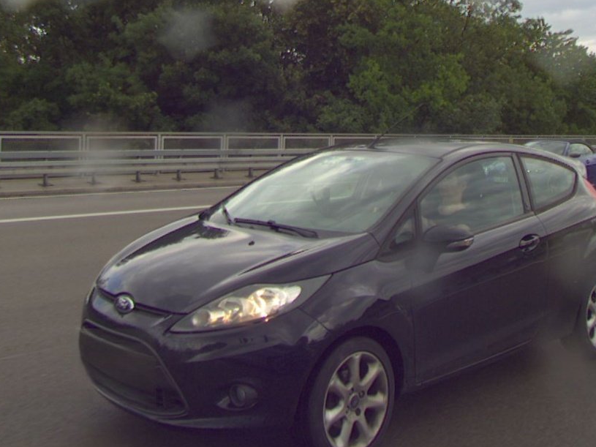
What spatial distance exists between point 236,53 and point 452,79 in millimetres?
11034

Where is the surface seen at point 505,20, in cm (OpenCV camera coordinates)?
(1266, -1194, 4384)

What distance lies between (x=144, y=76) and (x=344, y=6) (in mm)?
13273

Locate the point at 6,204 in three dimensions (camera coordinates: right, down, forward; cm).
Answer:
(-587, -37, 1438)

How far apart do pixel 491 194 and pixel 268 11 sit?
42724 millimetres

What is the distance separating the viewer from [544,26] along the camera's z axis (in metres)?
46.4

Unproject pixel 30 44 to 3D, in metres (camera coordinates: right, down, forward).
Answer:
(-18.24, -11.67, 47.60)

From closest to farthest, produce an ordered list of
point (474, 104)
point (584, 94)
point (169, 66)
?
point (474, 104) → point (169, 66) → point (584, 94)

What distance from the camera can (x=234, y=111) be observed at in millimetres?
39763

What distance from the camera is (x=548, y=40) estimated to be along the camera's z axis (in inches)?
1840

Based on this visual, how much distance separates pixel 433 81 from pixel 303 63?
345 inches

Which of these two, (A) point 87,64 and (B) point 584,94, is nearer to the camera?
(A) point 87,64

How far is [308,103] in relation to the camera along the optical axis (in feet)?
124

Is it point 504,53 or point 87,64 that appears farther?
point 504,53

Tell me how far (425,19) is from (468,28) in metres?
7.36

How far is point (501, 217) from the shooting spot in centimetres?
472

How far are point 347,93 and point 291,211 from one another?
36068 mm

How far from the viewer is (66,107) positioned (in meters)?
43.1

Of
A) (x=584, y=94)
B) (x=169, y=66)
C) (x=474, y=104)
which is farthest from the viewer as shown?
(x=584, y=94)

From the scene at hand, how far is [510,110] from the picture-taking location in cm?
4065

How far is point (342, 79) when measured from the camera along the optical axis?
41325 millimetres

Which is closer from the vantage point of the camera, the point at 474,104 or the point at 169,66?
the point at 474,104

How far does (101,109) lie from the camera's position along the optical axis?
38703mm
